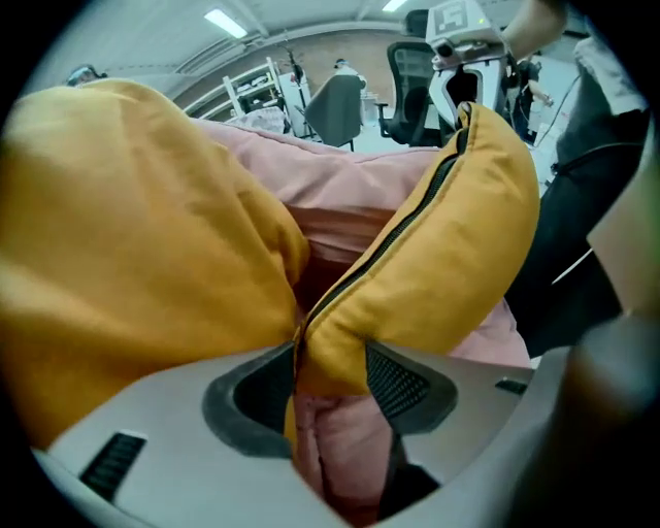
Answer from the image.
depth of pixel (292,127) 276.5 centimeters.
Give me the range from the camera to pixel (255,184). 13.2 centimeters.
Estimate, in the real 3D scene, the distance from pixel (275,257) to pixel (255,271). 4.0 centimeters.
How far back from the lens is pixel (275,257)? 14.3 centimeters.
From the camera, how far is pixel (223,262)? 8.0 centimeters.
